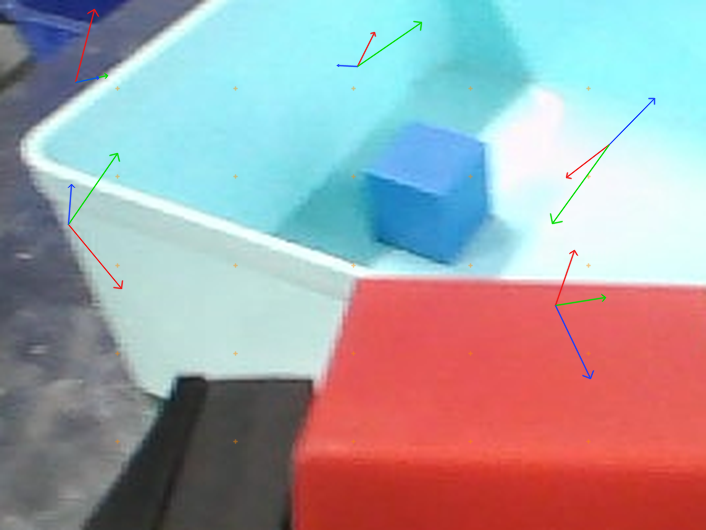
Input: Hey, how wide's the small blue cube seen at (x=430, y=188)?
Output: ~51 millimeters
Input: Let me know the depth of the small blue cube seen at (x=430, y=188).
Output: ~470 millimeters
